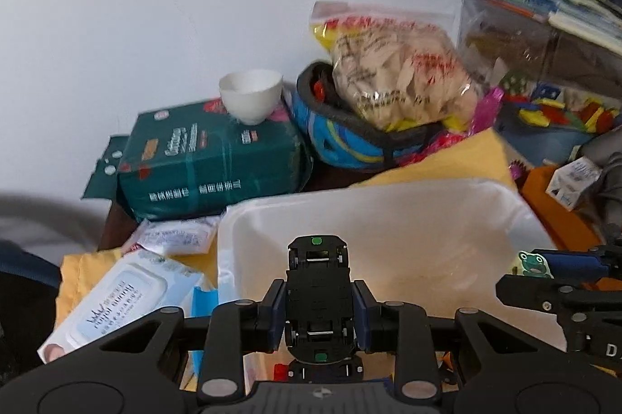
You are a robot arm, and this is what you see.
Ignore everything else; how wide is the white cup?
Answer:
3.2 in.
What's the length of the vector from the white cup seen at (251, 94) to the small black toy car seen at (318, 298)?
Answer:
13.5 in.
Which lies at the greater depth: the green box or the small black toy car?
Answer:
The green box.
